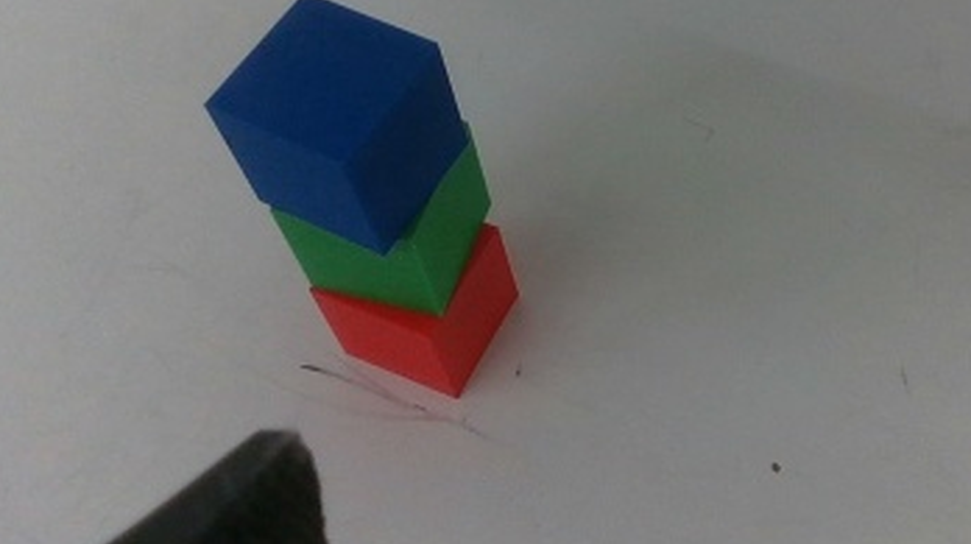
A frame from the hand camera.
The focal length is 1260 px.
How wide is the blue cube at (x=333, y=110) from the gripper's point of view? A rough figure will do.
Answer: roughly 7 cm
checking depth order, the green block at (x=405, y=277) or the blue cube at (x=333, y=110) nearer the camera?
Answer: the blue cube
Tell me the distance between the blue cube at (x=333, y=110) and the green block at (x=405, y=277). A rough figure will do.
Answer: roughly 8 cm
